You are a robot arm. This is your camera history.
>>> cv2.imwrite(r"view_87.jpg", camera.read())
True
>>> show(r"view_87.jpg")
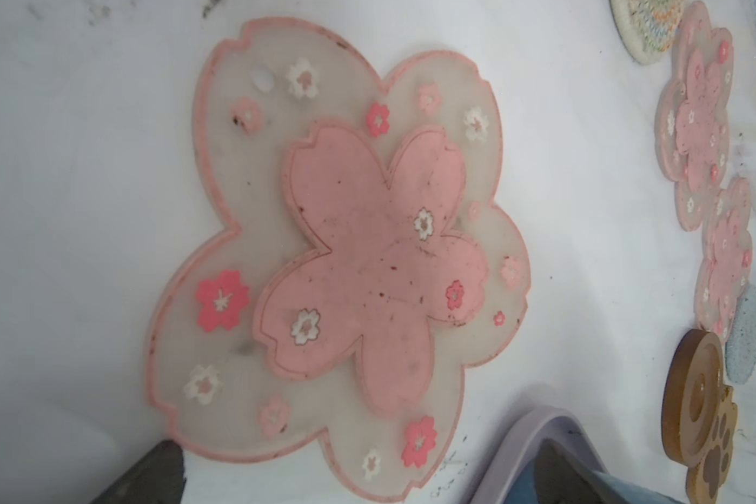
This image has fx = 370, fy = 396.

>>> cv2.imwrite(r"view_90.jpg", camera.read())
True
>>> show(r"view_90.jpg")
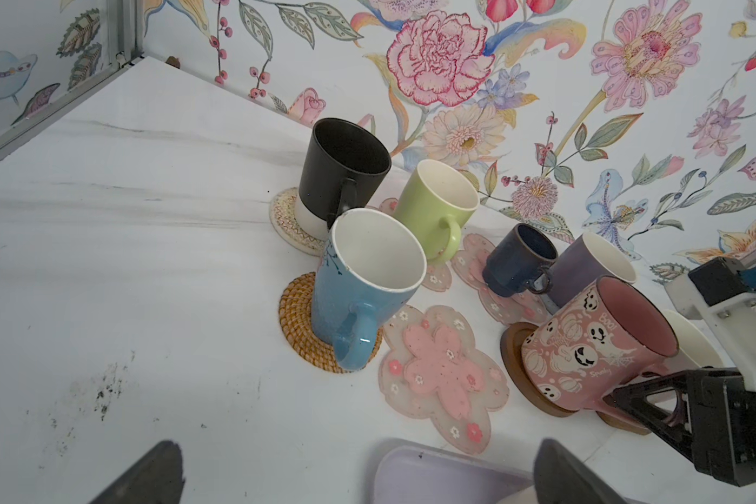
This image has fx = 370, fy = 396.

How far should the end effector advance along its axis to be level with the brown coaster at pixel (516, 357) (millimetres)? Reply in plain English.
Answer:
265 mm from the fingertips.
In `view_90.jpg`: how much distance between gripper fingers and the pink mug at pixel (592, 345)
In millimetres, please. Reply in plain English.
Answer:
339 mm away.
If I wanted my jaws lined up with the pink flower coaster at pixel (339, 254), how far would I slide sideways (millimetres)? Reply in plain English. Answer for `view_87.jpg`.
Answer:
Just about 5 mm to the left.
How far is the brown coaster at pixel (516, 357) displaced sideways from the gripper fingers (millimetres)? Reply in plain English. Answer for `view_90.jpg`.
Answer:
It comes to 187 mm to the right.
